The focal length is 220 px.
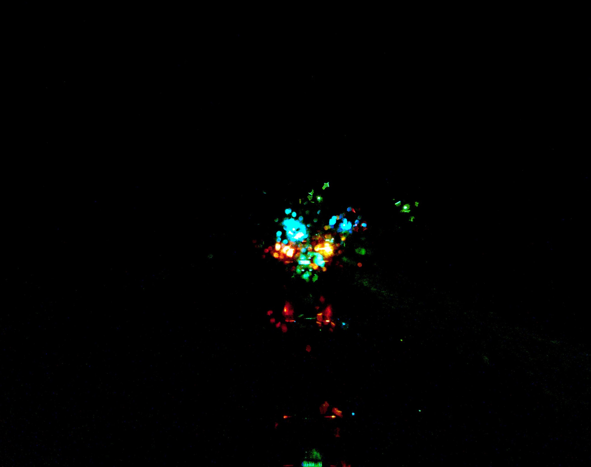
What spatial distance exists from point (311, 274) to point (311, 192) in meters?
43.6

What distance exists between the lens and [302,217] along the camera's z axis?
4884cm

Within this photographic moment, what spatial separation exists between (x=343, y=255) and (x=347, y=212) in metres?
11.4

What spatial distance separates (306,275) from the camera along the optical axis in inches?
286

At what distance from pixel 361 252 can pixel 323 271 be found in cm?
685

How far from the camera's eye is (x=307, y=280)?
7.24 metres

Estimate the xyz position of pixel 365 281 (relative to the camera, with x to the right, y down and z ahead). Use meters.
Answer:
(2.00, 1.45, 6.68)

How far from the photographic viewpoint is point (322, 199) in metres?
48.1

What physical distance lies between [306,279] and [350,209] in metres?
19.3

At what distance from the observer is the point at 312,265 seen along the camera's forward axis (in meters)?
7.31

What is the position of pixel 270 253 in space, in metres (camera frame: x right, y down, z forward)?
(-2.51, 1.84, 19.46)

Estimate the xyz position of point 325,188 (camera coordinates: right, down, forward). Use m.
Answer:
(5.80, -9.69, 50.23)

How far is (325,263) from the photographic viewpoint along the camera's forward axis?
7358 mm

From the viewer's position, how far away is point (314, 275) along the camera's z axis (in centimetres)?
789

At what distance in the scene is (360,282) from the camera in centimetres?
657

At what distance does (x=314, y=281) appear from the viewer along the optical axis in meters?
7.25
